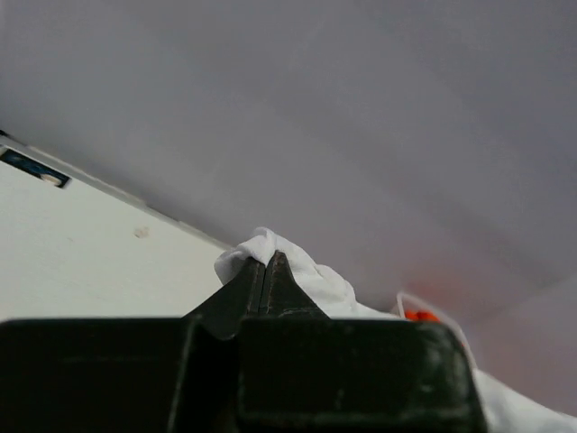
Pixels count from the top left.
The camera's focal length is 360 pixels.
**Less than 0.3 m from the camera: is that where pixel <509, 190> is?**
no

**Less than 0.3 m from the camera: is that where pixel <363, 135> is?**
no

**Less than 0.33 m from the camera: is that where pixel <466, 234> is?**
no

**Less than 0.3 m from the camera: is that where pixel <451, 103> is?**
no

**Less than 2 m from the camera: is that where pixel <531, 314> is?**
yes

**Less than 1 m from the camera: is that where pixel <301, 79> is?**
yes

